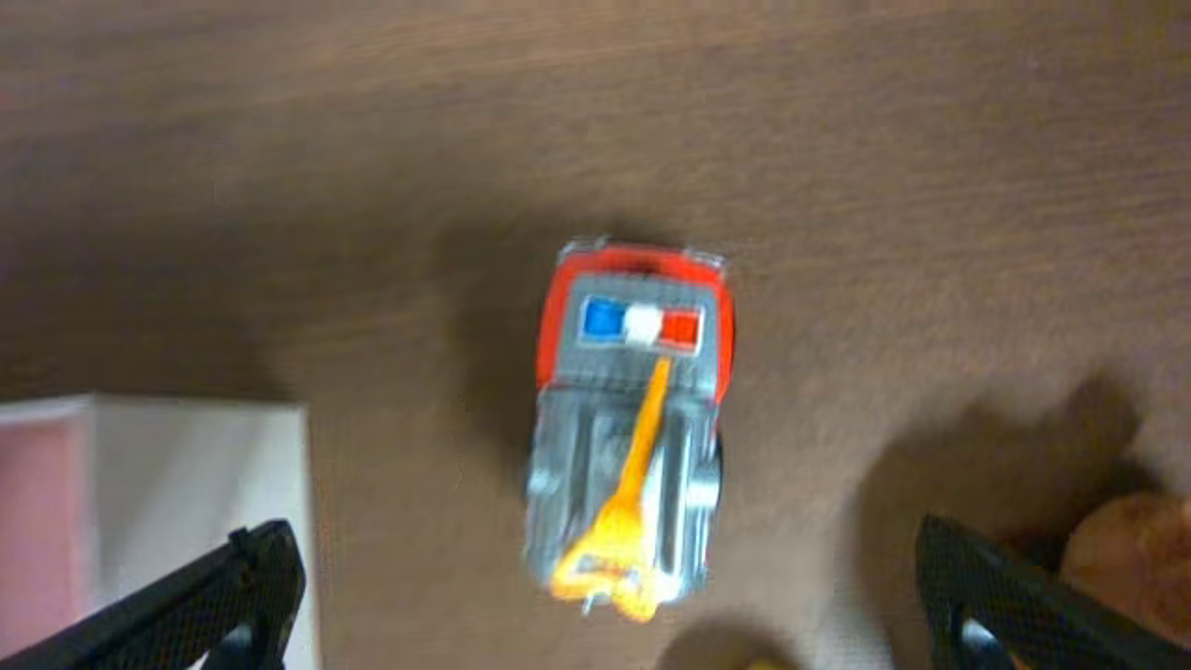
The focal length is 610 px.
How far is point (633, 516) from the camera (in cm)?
14.1
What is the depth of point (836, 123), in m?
0.23
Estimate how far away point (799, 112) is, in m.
0.23
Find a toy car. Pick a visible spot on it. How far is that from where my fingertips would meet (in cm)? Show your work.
Where the fingertips would meet: at (588, 554), depth ≈ 9.5 cm
Toy car: at (639, 298), depth ≈ 15.4 cm
Ahead = object depth − fingertip depth = 15.4 − 9.5 = 5.9 cm
Right of the fingertips ≈ 1.3 cm
Down from the fingertips ≈ -4.3 cm
Straight-line distance = √(ahead² + right² + down²) = √(5.9² + 1.3² + (-4.3)²) = 7.4 cm
